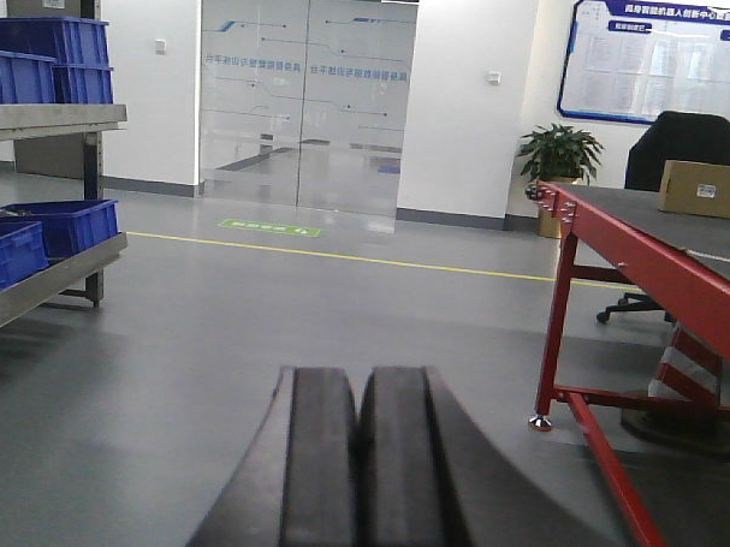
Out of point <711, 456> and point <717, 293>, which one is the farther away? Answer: point <711, 456>
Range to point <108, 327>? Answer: ~2.41m
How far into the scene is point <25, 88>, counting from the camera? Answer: ~1.74m
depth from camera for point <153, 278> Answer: ~3.05m
